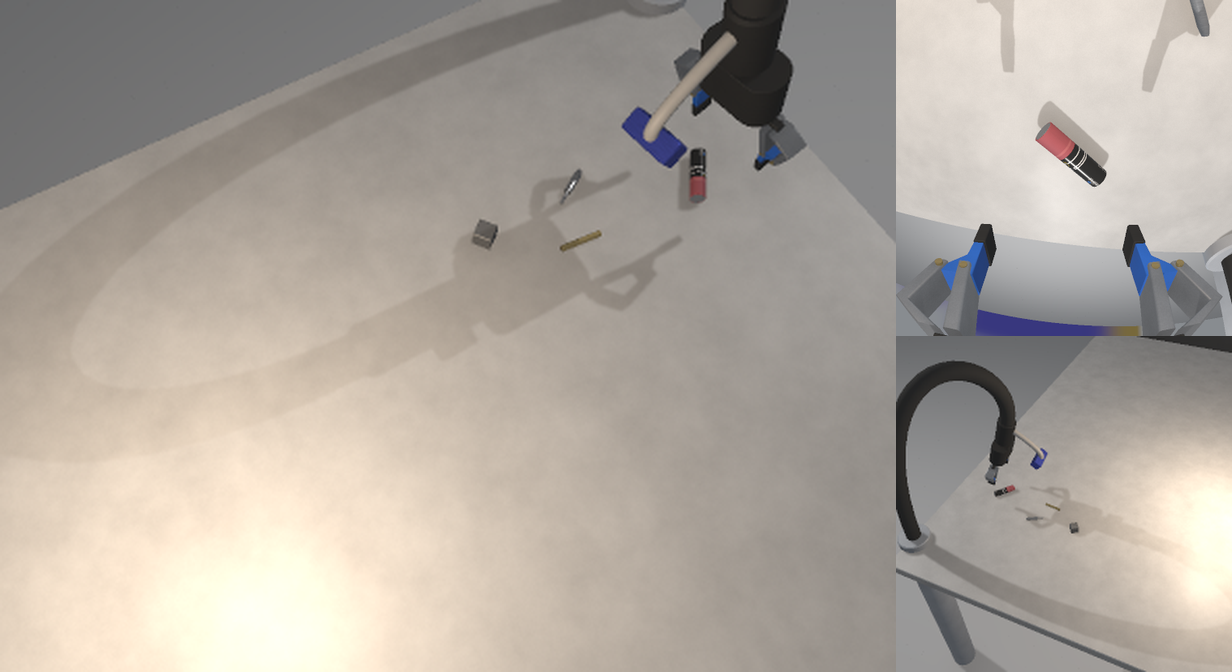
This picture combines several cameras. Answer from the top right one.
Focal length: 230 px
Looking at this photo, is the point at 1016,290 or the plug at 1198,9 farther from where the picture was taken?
point at 1016,290
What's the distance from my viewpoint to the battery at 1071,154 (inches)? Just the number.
7.1
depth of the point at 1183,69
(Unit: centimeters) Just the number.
14.3
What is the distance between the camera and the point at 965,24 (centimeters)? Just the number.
13.3
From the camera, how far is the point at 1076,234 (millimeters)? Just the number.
277
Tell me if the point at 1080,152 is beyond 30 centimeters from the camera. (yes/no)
no
